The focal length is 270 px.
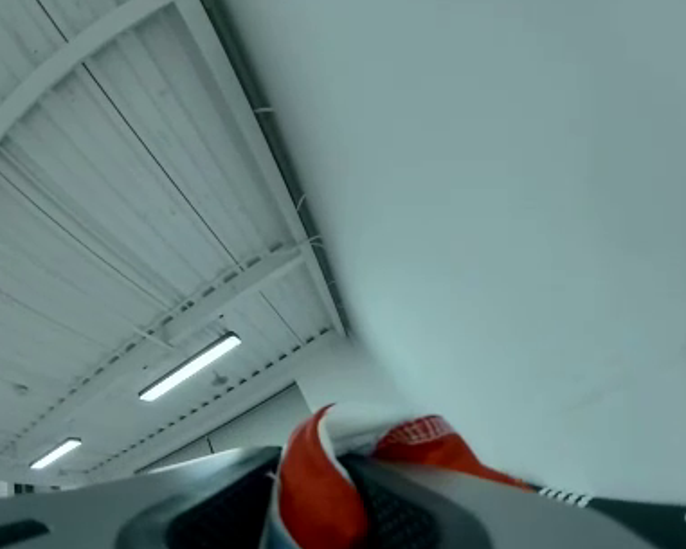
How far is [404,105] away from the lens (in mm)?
603

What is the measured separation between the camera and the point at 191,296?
78.86 inches

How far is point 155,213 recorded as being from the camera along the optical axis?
1.464m

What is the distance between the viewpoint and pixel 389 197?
0.915 m

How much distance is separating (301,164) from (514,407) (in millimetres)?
1571

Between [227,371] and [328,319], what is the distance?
1.465m

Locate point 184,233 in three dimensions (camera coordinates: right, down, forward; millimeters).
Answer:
(-1067, -311, 1664)

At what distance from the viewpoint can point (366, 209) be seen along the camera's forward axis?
45.37 inches

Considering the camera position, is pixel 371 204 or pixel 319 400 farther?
pixel 319 400

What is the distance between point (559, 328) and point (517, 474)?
844 millimetres

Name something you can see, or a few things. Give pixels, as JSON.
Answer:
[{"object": "cloth", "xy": [312, 517]}]

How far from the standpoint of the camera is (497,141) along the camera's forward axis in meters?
0.442

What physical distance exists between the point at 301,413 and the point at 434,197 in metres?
3.256

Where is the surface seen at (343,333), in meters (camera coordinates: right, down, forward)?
(0.008, 0.783, 3.513)

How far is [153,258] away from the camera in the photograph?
162.6 cm

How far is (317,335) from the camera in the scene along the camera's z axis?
11.730 ft

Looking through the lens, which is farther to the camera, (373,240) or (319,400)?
(319,400)

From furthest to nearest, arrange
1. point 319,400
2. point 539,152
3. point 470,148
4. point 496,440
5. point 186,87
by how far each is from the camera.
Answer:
point 319,400
point 186,87
point 496,440
point 470,148
point 539,152
